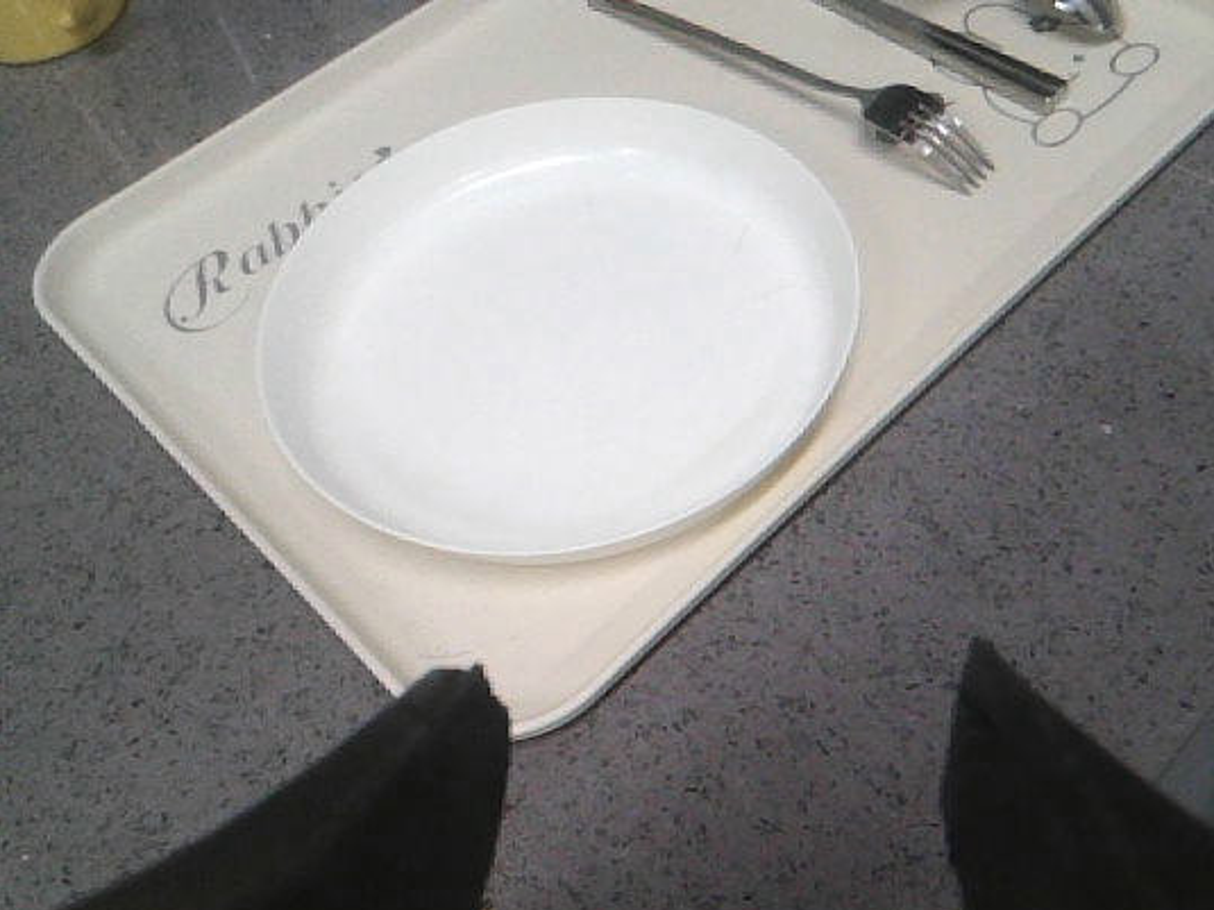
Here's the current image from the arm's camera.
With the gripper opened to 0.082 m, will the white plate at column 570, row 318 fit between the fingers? no
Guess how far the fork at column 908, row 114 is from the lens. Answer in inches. 15.0 in
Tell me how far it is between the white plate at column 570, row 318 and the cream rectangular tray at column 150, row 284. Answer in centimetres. 15.1 cm
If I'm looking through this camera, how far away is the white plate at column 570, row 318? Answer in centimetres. 35.9 cm
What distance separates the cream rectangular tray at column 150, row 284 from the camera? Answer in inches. 15.2 in
